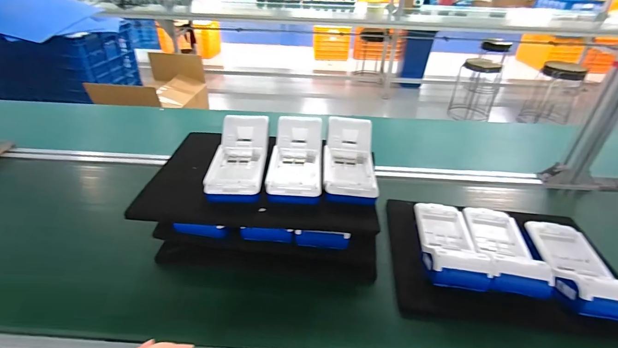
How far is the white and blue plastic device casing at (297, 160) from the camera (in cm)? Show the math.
Edges: (294, 116), (293, 203)
Real size ≈ 14.0 cm
Apparent size = sqrt((294 - 293)^2 + (203 - 116)^2) = 87 px
Focal length ≈ 330 px
Depth = focal length * real size / apparent size = 330 * 14.0 / 87 = 53.1 cm
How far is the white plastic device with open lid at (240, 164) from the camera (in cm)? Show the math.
Edges: (244, 115), (228, 202)
Real size ≈ 14.1 cm
Apparent size = sqrt((244 - 228)^2 + (202 - 115)^2) = 88 px
Depth = focal length * real size / apparent size = 330 * 14.1 / 88 = 52.9 cm
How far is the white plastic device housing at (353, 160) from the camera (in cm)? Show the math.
Edges: (351, 118), (350, 203)
Real size ≈ 13.8 cm
Apparent size = sqrt((351 - 350)^2 + (203 - 118)^2) = 85 px
Depth = focal length * real size / apparent size = 330 * 13.8 / 85 = 53.6 cm
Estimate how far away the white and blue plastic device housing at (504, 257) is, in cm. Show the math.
Edges: (464, 208), (549, 298)
Real size ≈ 19.7 cm
Apparent size = sqrt((549 - 464)^2 + (298 - 208)^2) = 124 px
Depth = focal length * real size / apparent size = 330 * 19.7 / 124 = 52.4 cm
